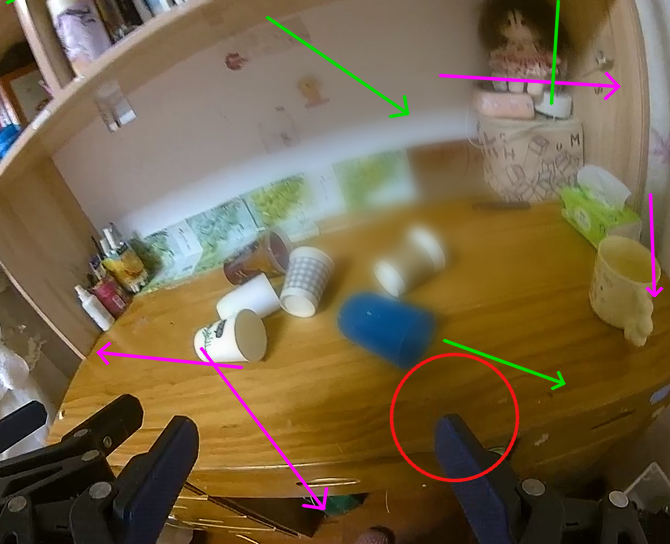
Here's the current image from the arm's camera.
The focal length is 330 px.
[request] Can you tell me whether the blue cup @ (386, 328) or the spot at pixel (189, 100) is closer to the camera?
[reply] The blue cup @ (386, 328).
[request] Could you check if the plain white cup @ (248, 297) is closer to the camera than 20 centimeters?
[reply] No.
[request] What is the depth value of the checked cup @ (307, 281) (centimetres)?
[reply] Approx. 46.7 centimeters.
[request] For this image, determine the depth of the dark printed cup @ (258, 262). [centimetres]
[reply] Approx. 55.0 centimeters.
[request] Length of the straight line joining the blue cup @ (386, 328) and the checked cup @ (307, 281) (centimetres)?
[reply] Approx. 15.6 centimeters.
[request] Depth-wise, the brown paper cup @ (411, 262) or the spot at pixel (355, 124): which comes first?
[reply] The brown paper cup @ (411, 262).
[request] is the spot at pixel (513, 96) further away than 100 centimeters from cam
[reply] No.
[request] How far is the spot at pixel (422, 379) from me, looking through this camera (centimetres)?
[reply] Approx. 34.7 centimeters.
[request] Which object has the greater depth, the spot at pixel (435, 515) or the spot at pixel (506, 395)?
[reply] The spot at pixel (435, 515).
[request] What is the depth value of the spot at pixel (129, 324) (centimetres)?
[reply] Approx. 64.7 centimeters.
